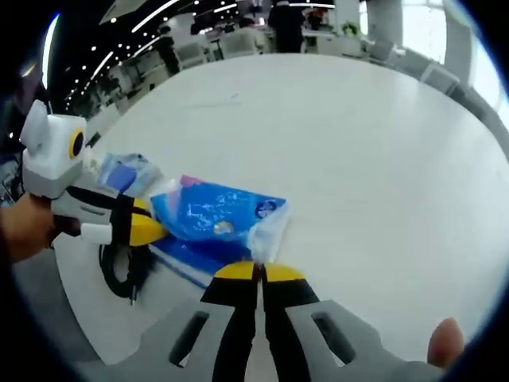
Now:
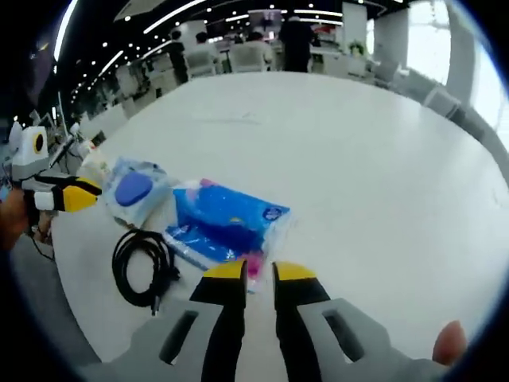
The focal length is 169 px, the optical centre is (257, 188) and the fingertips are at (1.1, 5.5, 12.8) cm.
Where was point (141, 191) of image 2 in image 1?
[126, 183]
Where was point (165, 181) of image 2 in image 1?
[146, 169]
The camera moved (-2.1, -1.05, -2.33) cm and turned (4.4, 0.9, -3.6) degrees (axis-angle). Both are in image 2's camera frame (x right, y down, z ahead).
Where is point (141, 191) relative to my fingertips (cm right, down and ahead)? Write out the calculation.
Match in image 1: (126, 183)
Lens distortion: too large to triangulate
Depth by eye ≈ 24.3 cm
Right of the camera ≈ -20.1 cm
Down from the camera ≈ 0.6 cm
Offset = (right, down, depth) − fingertips = (-20.1, 0.6, 24.3) − (1.1, 5.5, 12.8) = (-21.2, -4.9, 11.5) cm
Would the fingertips close on that exact spot? no
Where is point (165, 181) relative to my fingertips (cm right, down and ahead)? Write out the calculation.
Match in image 1: (146, 169)
Lens distortion: too large to triangulate
Depth by eye ≈ 25.3 cm
Right of the camera ≈ -15.6 cm
Down from the camera ≈ -1.2 cm
Offset = (right, down, depth) − fingertips = (-15.6, -1.2, 25.3) − (1.1, 5.5, 12.8) = (-16.7, -6.7, 12.5) cm
Would the fingertips close on that exact spot? no
